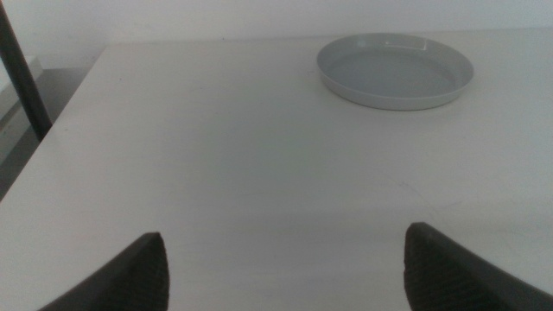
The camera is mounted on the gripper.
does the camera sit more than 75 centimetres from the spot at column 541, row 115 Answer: No
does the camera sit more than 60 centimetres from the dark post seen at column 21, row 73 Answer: No
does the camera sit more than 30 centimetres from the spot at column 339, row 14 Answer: Yes
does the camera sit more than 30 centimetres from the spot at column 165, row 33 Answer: Yes
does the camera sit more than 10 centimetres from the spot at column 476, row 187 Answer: Yes
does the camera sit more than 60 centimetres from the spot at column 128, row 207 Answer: No
